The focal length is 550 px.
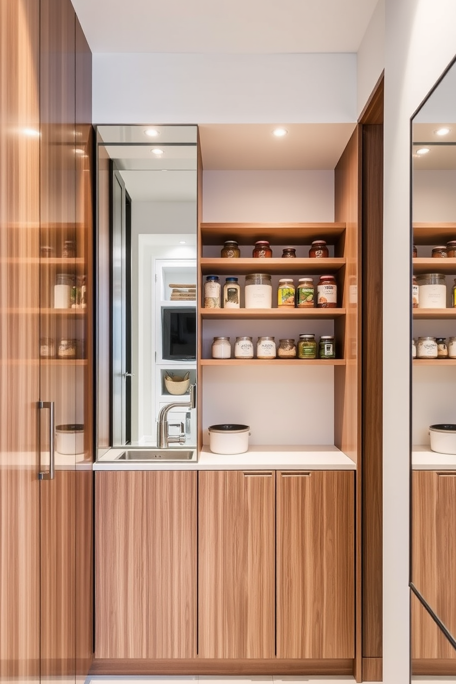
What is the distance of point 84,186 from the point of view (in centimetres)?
230

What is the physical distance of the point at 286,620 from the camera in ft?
7.84

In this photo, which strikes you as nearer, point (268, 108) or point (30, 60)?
point (30, 60)

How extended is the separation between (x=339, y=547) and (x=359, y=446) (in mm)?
463

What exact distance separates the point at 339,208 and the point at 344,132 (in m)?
0.43

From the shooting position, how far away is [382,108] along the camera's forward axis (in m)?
2.24

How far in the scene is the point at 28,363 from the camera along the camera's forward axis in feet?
5.11

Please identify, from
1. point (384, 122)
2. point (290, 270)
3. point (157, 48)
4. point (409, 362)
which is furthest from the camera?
point (290, 270)

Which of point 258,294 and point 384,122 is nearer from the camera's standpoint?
point 384,122

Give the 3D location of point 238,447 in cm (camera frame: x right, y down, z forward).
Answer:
(5, 51, 263)

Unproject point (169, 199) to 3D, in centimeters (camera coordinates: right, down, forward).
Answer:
(-27, -65, 254)

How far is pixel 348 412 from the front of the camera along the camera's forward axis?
2534 millimetres

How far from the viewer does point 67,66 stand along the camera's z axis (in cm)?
200

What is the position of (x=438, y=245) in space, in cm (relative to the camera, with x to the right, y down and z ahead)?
(50, -23, 131)

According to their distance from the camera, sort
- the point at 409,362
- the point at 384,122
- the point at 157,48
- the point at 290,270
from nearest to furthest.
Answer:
the point at 409,362 → the point at 384,122 → the point at 157,48 → the point at 290,270

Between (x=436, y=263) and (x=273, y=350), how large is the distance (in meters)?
1.45

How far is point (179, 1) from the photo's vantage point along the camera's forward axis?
2.05 m

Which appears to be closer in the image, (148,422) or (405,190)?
(405,190)

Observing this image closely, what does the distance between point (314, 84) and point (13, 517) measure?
2086 millimetres

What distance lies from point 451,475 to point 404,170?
92cm

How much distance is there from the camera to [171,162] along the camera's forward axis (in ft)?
8.28

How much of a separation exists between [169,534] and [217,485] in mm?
292

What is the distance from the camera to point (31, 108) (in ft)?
5.24
